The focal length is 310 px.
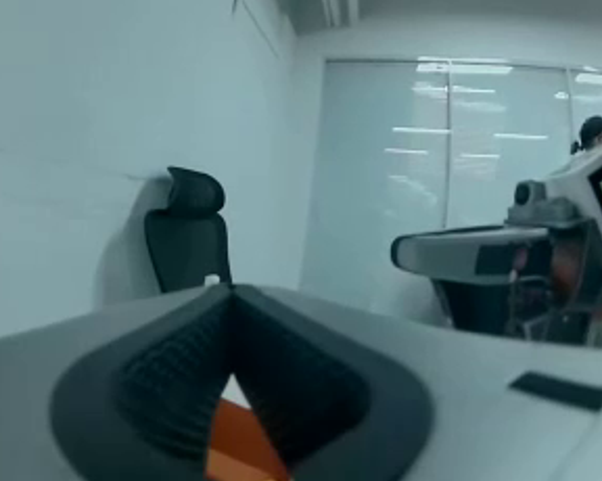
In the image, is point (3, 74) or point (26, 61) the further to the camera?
point (26, 61)

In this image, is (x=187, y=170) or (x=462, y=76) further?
(x=462, y=76)

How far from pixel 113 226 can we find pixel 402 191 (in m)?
2.252

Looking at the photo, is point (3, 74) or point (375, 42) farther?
point (375, 42)

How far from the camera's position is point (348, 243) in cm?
272.8

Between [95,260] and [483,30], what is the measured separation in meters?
3.314

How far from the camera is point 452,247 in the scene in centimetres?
21.5

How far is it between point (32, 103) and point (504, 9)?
11.686ft

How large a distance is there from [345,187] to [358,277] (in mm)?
750

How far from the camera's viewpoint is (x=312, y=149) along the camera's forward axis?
2643 millimetres

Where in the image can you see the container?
(241,444)

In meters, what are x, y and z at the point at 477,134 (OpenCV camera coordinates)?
(1.506, -0.781, 2.456)

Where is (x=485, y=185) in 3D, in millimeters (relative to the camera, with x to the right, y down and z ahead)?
(1527, -369, 2498)

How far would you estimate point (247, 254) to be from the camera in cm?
216.7

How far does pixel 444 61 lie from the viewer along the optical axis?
2406 mm

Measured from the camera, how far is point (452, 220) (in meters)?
2.577

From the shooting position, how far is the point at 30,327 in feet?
2.188

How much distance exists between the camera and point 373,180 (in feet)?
8.657
